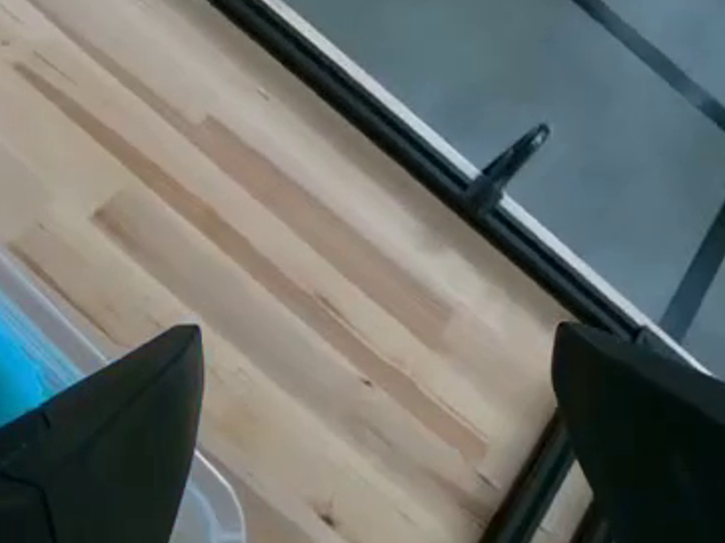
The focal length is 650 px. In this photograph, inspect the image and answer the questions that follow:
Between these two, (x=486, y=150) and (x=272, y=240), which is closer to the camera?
(x=272, y=240)

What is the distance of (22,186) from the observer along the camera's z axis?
40.3 cm

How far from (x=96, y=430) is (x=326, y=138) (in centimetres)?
42.6

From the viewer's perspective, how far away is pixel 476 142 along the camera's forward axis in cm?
155.3

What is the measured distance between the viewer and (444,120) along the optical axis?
1541 millimetres

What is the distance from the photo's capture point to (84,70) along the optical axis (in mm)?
436

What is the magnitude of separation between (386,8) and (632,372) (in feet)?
5.346

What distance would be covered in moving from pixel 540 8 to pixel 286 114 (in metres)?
1.483

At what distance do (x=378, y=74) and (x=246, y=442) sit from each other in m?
1.247

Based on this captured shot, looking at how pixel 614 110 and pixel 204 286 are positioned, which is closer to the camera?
pixel 204 286

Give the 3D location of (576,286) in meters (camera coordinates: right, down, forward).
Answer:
(0.158, 0.011, 0.493)

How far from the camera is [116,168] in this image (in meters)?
0.425

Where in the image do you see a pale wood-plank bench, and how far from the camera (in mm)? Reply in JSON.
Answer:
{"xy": [174, 140], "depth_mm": 442}

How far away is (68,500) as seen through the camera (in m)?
0.062

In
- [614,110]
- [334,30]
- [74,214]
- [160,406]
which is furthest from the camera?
[614,110]

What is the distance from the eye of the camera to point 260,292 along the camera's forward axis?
434mm

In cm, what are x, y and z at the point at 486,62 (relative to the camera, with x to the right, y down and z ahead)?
(30.8, -52.3, 162.5)

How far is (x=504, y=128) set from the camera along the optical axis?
1.589m
